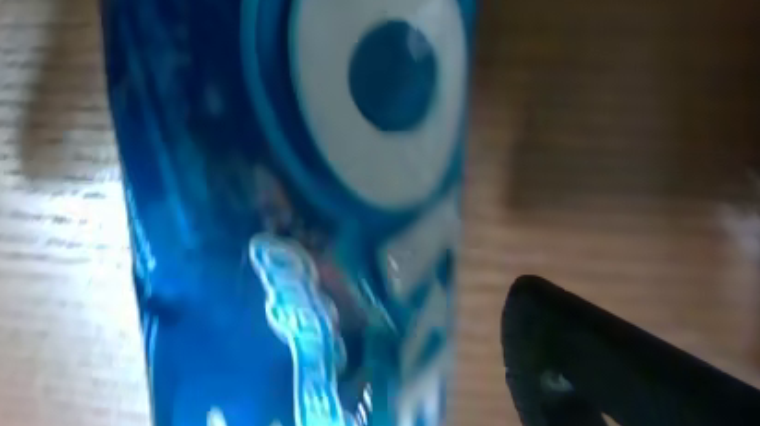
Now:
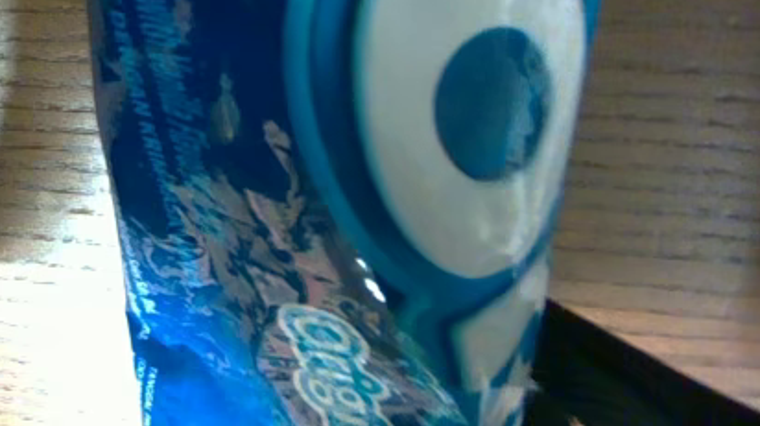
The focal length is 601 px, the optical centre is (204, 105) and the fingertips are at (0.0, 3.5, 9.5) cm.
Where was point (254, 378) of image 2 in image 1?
[232, 311]
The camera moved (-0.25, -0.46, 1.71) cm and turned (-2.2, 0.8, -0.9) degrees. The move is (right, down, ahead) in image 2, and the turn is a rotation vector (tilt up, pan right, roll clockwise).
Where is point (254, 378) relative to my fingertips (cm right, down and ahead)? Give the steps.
In image 1: (232, 311)
Lens distortion: small
Without the rotation = (232, 311) rotated by (2.2, -0.8, 0.9) degrees = (220, 286)
Shift in y = 286 - 378 = -92 px
Pixels from centre = 286 - 105 = 181 px
Depth = (focal length × move down - pixels from centre × move ahead) / shift = (601 × (-0.46) - 181 × 1.71) / (-92) = (-276.46 - 309.51) / (-92) = -585.97 / (-92) = 6.4 cm
Right of the camera = (x - centre x) × depth / focal length = (254 - 204) × 6.4 / 601 = 0.5 cm
Down from the camera = (y - centre y) × depth / focal length = (378 - 105) × 6.4 / 601 = 2.9 cm
Offset = (right, down, depth) - fingertips = (0.5, 2.9, 6.4) - (0.0, 3.5, 9.5) = (0.5, -0.6, -3.1) cm
Would the fingertips close on that exact spot? no
